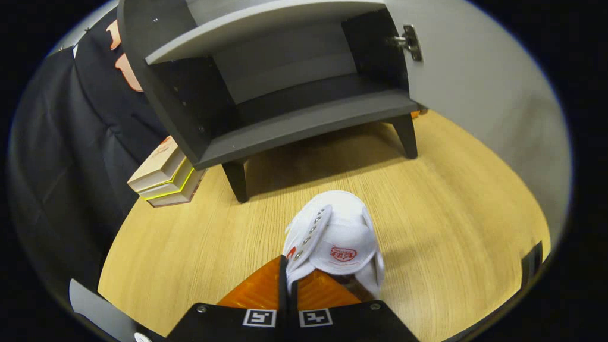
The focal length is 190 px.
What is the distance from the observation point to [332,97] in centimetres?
28.9

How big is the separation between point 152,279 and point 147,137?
2.298 feet

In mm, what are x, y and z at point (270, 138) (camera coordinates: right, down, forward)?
(-39, -44, 226)

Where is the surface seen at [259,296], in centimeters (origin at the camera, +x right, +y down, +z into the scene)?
(-2.3, 7.8, 8.3)

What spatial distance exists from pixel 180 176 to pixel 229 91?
0.837 feet

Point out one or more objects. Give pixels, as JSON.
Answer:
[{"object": "white shoe", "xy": [337, 242]}]

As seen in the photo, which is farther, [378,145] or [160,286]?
[378,145]

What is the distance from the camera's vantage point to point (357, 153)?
35.0 centimetres

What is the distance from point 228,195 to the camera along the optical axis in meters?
0.344

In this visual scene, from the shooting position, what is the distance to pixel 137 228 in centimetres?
33.1

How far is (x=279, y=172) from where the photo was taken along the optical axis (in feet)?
1.195

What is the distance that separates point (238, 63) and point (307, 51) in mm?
161

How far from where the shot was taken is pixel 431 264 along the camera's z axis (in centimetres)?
16.0

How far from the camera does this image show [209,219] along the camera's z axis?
30.5 centimetres

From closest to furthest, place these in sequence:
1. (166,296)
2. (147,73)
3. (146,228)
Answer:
(147,73)
(166,296)
(146,228)

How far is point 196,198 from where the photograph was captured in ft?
1.188

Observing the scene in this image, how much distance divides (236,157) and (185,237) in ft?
0.665

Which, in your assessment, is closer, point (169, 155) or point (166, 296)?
point (166, 296)
